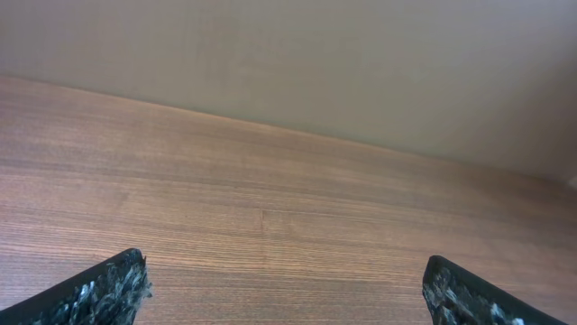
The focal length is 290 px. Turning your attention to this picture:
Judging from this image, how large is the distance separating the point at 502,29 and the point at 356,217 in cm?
52.2

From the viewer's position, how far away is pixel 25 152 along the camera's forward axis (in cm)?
35.6

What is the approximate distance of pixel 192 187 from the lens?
1.270ft

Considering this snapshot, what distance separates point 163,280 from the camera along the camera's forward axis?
0.264 m

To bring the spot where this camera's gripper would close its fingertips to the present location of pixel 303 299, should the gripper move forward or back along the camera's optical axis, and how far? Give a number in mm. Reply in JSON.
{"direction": "forward", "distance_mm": 192}

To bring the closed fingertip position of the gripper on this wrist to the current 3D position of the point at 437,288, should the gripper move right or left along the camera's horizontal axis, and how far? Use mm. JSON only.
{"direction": "right", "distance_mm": 46}

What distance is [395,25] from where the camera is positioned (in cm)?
56.5

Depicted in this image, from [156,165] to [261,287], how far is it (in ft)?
0.753

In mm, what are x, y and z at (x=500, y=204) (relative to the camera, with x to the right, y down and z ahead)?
(443, 86, 606)

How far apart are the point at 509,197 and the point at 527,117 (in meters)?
0.233

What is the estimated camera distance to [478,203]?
58.0 centimetres

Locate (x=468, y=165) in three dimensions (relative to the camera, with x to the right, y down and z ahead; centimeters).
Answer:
(46.5, 0.6, 75.4)

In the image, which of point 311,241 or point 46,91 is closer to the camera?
point 311,241

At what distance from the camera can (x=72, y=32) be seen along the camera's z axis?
1.623 ft

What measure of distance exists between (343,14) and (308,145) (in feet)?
0.831

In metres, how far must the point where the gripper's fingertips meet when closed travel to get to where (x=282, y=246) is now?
0.254

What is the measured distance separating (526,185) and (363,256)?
65.5cm

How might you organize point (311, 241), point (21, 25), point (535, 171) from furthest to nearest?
1. point (535, 171)
2. point (21, 25)
3. point (311, 241)

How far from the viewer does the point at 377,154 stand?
65.4cm

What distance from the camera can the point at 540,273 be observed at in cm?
43.3

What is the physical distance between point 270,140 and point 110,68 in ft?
1.055

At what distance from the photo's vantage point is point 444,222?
484 millimetres

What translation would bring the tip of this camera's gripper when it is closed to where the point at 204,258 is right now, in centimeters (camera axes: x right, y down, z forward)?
(-8.5, 6.3, 20.1)

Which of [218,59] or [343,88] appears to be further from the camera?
[343,88]

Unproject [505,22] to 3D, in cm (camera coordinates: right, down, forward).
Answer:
(44.1, -28.8, 59.1)

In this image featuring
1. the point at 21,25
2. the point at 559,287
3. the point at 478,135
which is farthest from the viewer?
the point at 478,135

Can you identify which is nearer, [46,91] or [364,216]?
[364,216]
